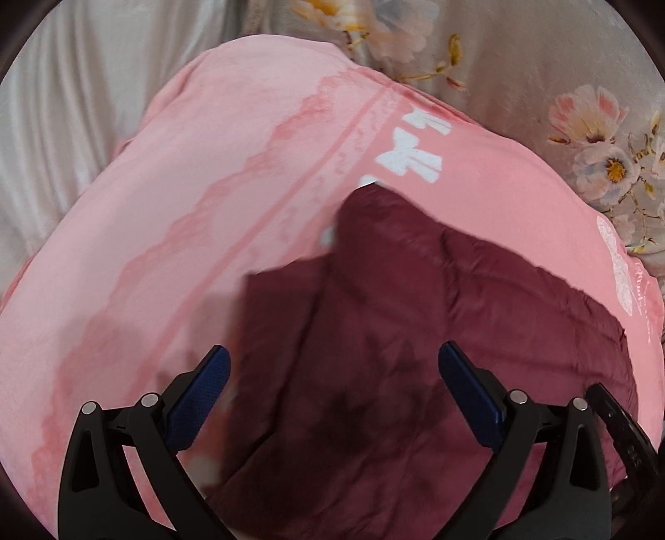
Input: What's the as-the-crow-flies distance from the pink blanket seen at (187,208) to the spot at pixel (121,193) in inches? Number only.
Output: 4.3
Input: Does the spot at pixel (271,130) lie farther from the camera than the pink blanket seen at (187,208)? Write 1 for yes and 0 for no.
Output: 1
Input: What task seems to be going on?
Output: Probably picking up or folding a garment
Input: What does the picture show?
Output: A black gripper with dark blue pads is over a maroon quilted garment lying on pink fabric with white bow shapes, with pale floral fabric behind.
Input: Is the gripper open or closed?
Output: Wide open
